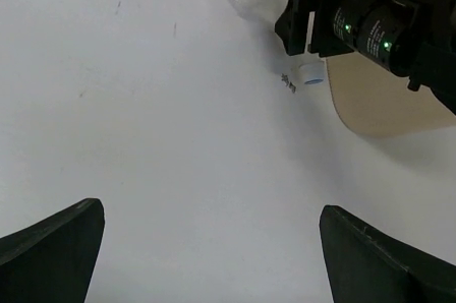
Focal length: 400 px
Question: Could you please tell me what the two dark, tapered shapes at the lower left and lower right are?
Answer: They appear to be the fingers of the gripper that carries the camera.

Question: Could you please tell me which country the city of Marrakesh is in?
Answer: Marrakesh is in Morocco.

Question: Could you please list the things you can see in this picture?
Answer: White surface, black gripper fingers, black device, small white object, tan item

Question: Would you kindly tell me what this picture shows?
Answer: Two black gripper fingers reach over a pale, lightly marked surface, with a black device showing green lights and a tan item near the top right.

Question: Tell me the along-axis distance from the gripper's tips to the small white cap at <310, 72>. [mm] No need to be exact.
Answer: Roughly 328 mm.

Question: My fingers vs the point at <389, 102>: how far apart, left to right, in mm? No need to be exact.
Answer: Right 216 mm.

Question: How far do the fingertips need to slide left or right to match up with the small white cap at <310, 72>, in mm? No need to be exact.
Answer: Right 110 mm.

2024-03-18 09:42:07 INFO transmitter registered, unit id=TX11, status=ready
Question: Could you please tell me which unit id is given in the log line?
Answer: TX11

